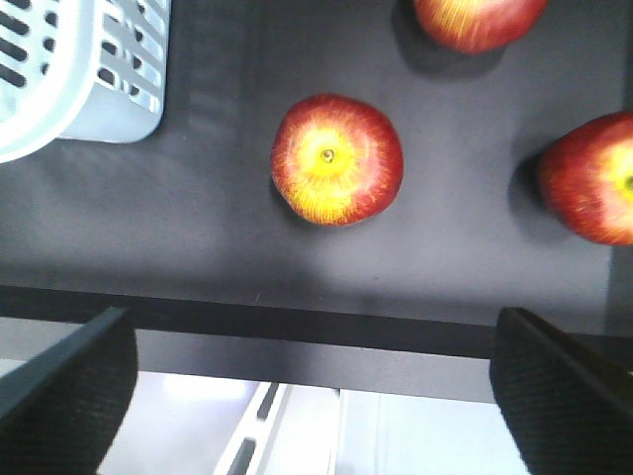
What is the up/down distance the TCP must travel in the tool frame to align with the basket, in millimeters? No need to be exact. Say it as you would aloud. up sixty-one millimetres
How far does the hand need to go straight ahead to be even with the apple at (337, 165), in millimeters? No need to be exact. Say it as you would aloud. one hundred forty-seven millimetres
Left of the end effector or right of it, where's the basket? left
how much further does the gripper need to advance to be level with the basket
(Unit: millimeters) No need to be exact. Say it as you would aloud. one hundred twelve millimetres
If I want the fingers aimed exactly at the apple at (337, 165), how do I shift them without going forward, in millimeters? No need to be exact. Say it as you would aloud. right ten millimetres / up nine millimetres
